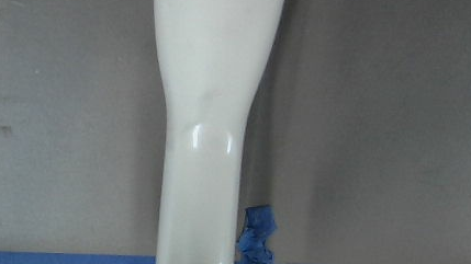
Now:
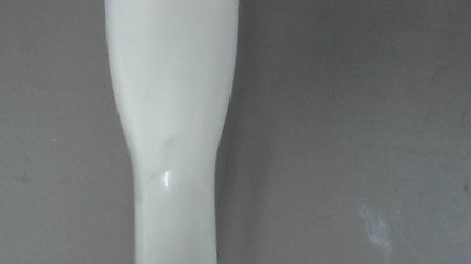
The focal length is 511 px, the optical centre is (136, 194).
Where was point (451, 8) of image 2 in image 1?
out of view
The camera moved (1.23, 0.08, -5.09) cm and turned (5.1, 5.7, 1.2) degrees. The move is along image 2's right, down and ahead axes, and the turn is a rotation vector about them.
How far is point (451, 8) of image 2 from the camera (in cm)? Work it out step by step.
Same point in image 1: out of view, so can't triangulate
Depth by eye ≈ 26.5 cm
